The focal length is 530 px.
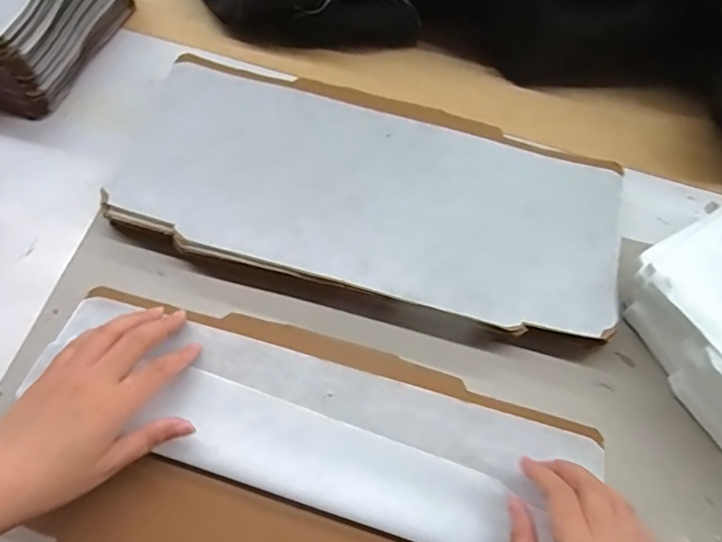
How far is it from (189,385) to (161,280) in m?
0.098

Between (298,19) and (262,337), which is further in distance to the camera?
(298,19)

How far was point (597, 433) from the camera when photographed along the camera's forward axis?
41.5cm

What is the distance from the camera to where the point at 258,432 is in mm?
397

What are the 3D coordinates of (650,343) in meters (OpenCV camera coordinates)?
(0.240, 0.060, 0.443)

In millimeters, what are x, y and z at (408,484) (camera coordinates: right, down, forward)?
(35, 154, 386)

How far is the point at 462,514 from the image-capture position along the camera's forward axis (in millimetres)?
376

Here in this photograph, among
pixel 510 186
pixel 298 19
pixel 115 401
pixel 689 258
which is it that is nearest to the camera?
pixel 115 401

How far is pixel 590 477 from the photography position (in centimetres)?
35.4

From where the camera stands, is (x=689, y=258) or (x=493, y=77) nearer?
(x=689, y=258)

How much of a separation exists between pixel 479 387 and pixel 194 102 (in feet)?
1.177

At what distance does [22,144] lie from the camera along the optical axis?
1.627 ft

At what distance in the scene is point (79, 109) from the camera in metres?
0.515

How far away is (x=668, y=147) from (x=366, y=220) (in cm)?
32.4

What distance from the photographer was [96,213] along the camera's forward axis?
0.464 metres

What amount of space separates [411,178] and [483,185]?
0.201 ft

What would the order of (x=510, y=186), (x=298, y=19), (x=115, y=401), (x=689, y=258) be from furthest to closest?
(x=298, y=19) > (x=510, y=186) > (x=689, y=258) > (x=115, y=401)

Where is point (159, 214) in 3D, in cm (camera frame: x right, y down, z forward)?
(-17.0, -4.8, 45.1)

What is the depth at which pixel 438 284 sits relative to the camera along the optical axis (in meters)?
0.433

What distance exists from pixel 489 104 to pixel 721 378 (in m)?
0.322

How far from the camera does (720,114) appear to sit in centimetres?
53.9

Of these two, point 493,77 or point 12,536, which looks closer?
point 12,536

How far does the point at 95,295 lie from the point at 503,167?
0.360m
